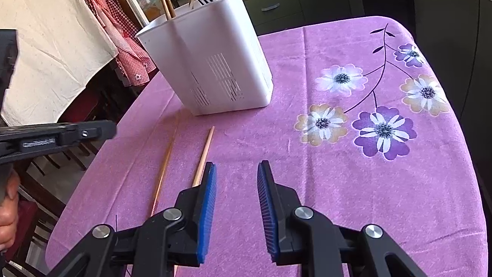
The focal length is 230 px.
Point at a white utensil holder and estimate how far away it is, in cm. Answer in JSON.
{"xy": [209, 54], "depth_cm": 27.4}
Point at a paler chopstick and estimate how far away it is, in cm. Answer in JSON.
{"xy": [207, 145], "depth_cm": 30.5}
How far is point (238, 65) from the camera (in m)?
0.275
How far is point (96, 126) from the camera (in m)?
0.194
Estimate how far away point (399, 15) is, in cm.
86.7
